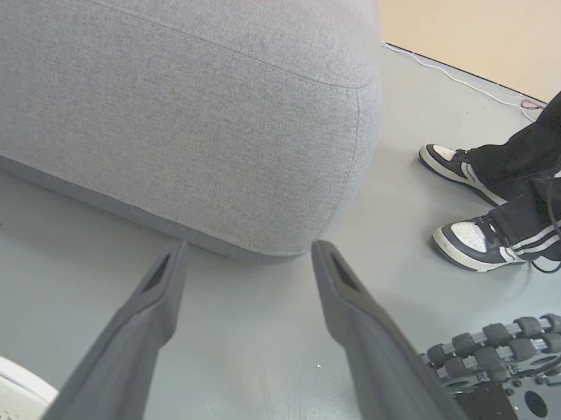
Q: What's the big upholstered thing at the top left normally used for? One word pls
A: Sitting
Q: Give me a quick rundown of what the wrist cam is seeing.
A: The gripper's two fingers point out over a plain grey floor towards a large piece of furniture covered in grey fabric. On the right, someone in dark trousers and black and white shoes is standing near a dark, ridged mechanical part. A thin white cable runs along the floor by a beige surface at the top right, and a curved white edge shows at the bottom left.
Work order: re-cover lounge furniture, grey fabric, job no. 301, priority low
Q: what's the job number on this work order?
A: Job no. 301
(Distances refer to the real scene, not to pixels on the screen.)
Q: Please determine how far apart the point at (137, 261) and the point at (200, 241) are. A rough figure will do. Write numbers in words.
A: Eleven centimetres
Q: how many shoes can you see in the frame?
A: There are two shoes in view.
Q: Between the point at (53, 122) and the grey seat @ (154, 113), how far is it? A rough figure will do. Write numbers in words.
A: Thirteen centimetres
